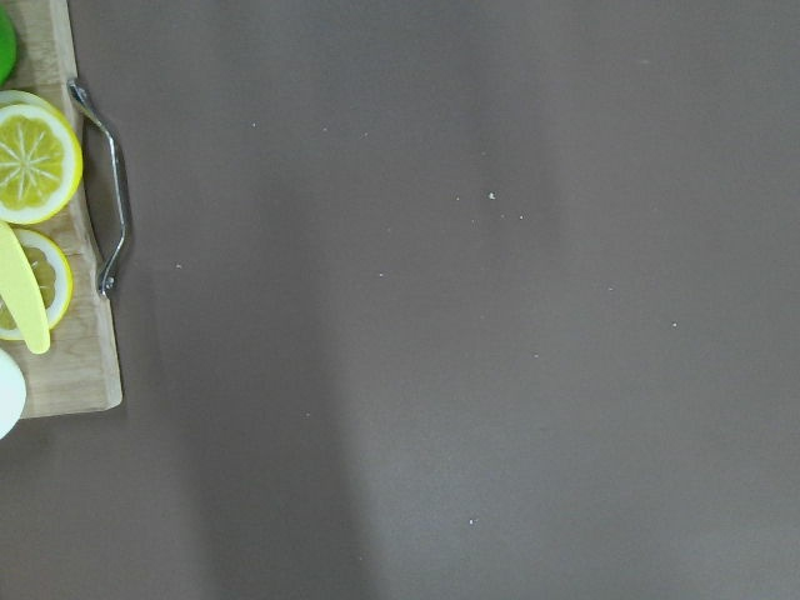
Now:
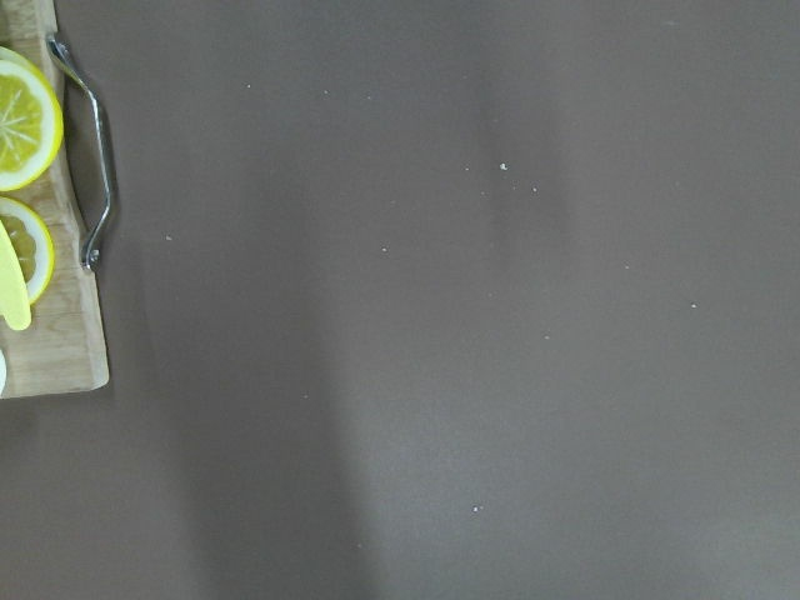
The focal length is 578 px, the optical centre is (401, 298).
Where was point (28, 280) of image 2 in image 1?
[47, 307]
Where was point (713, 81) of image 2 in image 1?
[687, 114]
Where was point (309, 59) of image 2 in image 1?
[309, 99]
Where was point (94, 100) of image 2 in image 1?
[111, 139]
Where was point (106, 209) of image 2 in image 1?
[121, 240]
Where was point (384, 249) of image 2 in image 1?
[381, 274]
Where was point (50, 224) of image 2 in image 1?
[69, 254]
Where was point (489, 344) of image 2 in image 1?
[481, 362]
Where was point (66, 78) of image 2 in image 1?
[85, 119]
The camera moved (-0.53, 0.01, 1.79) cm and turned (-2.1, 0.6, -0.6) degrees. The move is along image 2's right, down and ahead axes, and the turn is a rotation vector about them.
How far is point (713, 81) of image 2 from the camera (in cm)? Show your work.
In image 1: (687, 114)
Lens distortion: small
Corrected for the turn = (687, 114) rotated by (2.1, -0.6, 0.6) degrees = (685, 94)
Parallax in x = 685 - 713 = -28 px
Pixels from centre = 685 - 401 = 284 px
Depth = (focal length × move right - pixels from centre × move ahead) / parallax = (578 × (-0.53) - 284 × 1.79) / (-28) = (-306.34 - 508.36) / (-28) = -814.7 / (-28) = 29.1 cm
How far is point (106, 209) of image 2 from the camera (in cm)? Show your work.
In image 1: (121, 240)
Lens distortion: small
Corrected for the turn = (121, 240) rotated by (2.1, -0.6, 0.6) degrees = (113, 215)
Parallax in x = 113 - 106 = 7 px, too small to triangulate
Estimated depth ≈ 29.6 cm
